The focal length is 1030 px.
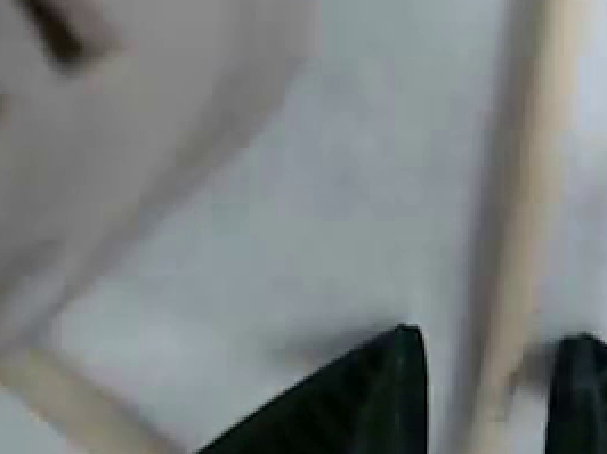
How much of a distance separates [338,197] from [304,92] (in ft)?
0.050

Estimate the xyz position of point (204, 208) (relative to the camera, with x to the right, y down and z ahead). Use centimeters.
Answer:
(-1.4, -0.3, 14.9)

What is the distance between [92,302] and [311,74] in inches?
1.88

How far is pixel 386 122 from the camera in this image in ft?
0.457

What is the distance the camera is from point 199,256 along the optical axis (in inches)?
5.97

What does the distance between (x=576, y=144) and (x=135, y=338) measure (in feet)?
0.231

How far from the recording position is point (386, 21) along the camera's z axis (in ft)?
0.440

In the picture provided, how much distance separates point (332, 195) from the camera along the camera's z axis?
0.145 m

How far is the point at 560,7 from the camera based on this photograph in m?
0.128

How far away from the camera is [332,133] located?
141mm

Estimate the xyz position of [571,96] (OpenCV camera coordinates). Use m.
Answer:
(0.035, -0.017, 0.131)

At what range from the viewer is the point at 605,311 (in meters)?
0.142

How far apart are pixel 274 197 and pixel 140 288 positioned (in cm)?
2.5

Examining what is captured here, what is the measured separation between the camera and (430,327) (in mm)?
149

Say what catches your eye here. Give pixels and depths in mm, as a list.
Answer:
- chopstick [537,103]: 133 mm
